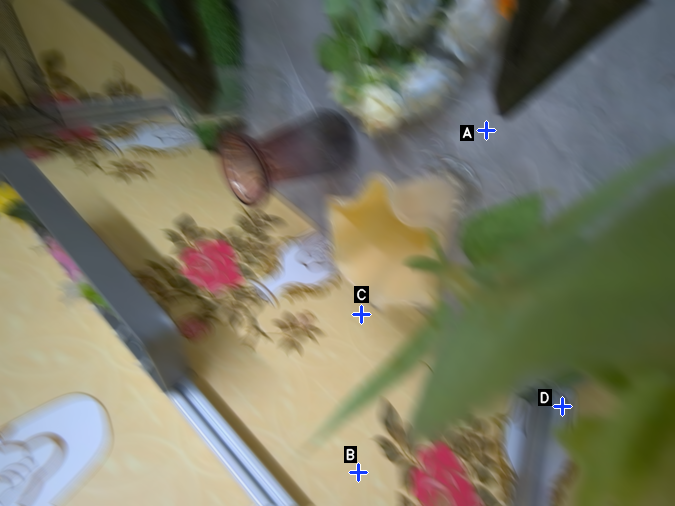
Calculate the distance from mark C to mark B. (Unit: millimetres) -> 259
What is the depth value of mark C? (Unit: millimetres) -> 591
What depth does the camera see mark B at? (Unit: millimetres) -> 406
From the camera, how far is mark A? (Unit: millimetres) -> 378
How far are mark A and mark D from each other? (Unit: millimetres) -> 478
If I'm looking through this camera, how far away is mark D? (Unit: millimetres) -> 474
